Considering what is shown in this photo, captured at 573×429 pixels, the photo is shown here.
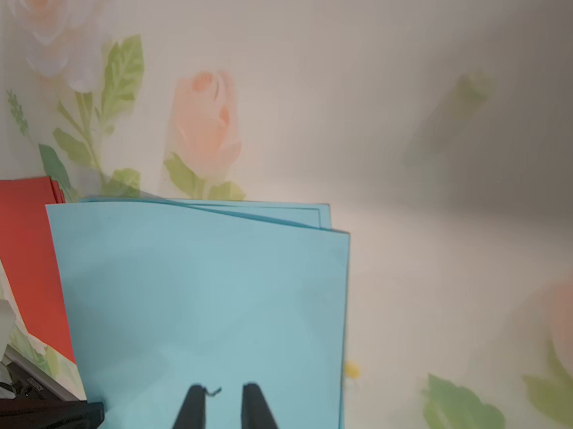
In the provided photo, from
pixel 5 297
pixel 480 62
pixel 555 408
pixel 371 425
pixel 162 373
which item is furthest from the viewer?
pixel 5 297

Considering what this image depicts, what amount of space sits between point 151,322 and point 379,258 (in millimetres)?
156

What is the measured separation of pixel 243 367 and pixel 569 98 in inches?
7.00

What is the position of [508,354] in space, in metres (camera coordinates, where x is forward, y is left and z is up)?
(0.135, -0.076, -0.046)

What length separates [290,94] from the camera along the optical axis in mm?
136

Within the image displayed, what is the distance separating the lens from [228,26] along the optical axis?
0.452ft

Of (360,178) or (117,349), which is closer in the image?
(360,178)

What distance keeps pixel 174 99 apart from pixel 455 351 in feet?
0.529

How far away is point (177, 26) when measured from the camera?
5.85 inches

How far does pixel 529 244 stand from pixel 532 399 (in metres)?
0.055

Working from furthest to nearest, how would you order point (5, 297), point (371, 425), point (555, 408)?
point (5, 297) > point (371, 425) > point (555, 408)

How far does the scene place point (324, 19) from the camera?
122 mm

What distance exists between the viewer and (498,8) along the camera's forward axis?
4.13 inches

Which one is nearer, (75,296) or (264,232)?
(264,232)

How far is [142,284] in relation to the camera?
20.5 cm

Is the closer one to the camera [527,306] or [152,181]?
[527,306]

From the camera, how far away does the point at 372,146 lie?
0.424 ft

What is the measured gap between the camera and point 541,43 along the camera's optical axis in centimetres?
10.4

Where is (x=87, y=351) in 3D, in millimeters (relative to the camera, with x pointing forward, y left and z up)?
(241, 159, -103)

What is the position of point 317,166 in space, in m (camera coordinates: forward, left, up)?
(0.141, -0.012, 0.019)

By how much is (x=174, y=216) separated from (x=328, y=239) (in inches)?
3.49

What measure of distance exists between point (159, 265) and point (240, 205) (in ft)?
0.240

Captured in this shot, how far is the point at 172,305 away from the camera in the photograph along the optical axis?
202 mm
